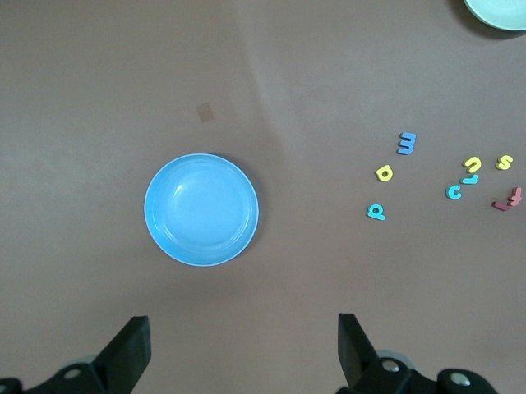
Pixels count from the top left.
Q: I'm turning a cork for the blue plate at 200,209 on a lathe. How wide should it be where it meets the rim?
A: 0.186 meters
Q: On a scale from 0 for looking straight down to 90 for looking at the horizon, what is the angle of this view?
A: 7°
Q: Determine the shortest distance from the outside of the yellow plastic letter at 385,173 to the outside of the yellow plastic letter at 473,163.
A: 0.126 meters
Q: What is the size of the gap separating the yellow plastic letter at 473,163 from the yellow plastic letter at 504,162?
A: 0.026 meters
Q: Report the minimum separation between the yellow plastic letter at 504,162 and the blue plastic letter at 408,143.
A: 0.147 meters
